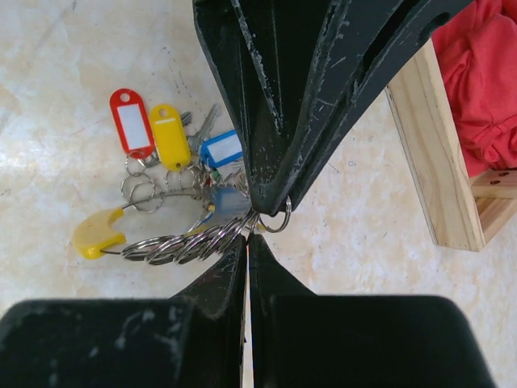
Prompt: With the yellow-tagged key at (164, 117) as the goal, is the required motion of the red cloth at (477, 44) to the left or to the right in the image?
Response: left

Prompt: is the red tag less than 10 mm across
(Y/N)
Response: N

Prompt: Which horizontal direction in the frame leads the red tag to the red cloth at (477, 44)?
Response: right

Prompt: Does the width of the yellow-tagged key fall short of 46 mm? (Y/N)
Response: Y

Prompt: Compared to the yellow-tagged key, is the red cloth at (477, 44) down or up on screen?
Response: up

Prompt: With respect to the picture, does the red cloth at (477, 44) head down or up to reach the red tag?
Response: down

